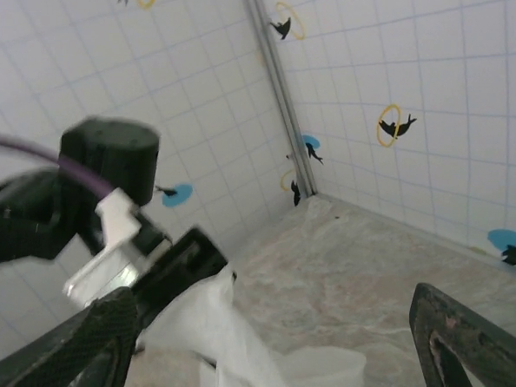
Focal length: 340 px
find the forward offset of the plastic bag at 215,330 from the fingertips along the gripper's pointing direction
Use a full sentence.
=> The forward distance from the fingertips along the gripper's pointing direction to the plastic bag at 215,330 is 7.5 cm.
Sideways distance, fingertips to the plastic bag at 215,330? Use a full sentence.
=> Measured sideways from the fingers, the position of the plastic bag at 215,330 is 3.4 cm to the left.
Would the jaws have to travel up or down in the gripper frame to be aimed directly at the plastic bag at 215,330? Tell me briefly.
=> Go down.
